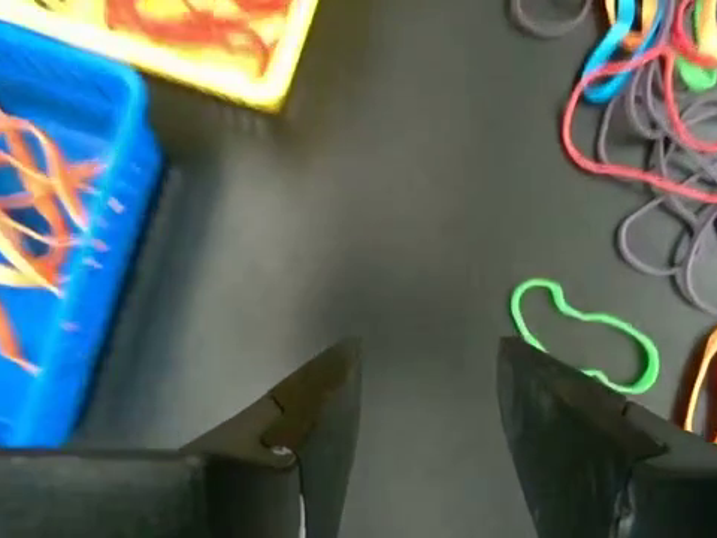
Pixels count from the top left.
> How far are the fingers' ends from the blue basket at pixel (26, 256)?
about 6.0 inches
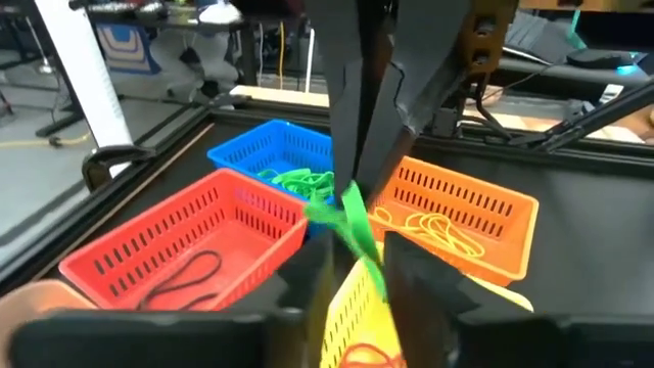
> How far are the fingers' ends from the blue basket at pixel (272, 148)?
about 13.1 inches
